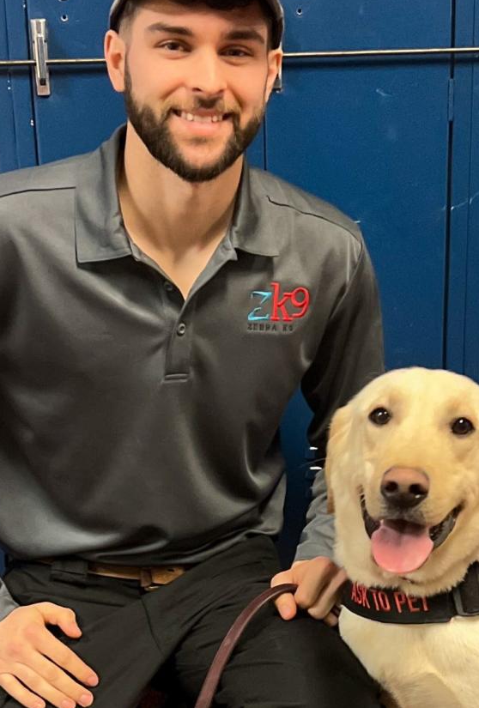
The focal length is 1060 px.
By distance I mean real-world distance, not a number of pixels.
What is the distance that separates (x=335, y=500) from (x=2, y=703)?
72cm

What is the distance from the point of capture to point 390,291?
2.50 meters

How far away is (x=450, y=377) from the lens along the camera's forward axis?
1612 mm

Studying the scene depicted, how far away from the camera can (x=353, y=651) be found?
5.94 ft

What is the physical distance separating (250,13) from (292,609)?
3.47ft

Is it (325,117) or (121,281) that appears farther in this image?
(325,117)

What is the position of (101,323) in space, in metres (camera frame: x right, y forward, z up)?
(-0.25, 1.94, 0.05)

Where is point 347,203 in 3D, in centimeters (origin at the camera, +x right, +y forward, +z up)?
(25, 246, 34)

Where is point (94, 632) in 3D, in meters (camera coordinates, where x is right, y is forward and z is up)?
(-0.27, 1.95, -0.52)

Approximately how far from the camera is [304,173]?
96.7 inches

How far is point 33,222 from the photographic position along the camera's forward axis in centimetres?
194

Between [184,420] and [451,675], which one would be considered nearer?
[451,675]

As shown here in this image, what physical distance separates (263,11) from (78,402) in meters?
0.77

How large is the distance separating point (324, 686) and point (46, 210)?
38.5 inches

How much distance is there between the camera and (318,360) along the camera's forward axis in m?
2.18

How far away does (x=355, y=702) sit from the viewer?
1.76 metres

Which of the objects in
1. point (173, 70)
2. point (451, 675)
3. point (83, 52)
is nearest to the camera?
point (451, 675)

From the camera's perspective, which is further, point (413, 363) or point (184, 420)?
point (413, 363)

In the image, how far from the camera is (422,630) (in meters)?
1.62

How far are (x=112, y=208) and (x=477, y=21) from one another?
1.01 m

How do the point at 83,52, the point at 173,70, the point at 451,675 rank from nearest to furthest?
the point at 451,675
the point at 173,70
the point at 83,52

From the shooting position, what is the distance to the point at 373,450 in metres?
1.59

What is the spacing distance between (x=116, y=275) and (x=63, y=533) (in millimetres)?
509
